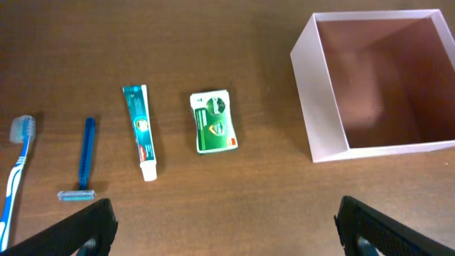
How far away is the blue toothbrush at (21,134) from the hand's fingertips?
35.5 cm

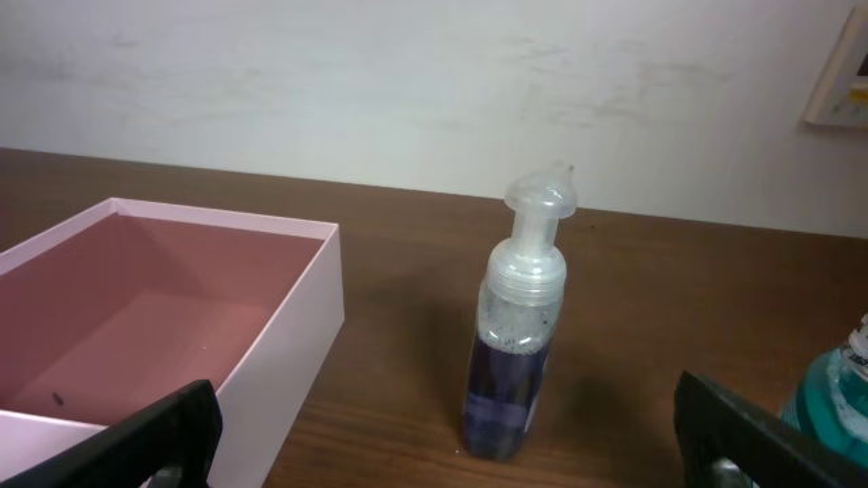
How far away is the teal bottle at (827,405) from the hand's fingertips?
15.7 cm

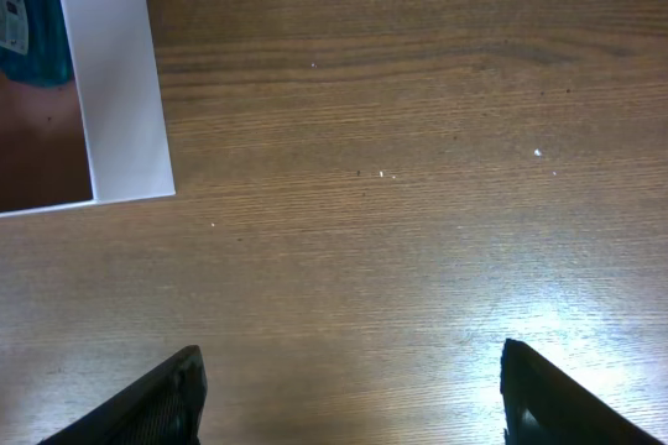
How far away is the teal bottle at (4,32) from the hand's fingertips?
26.6 cm

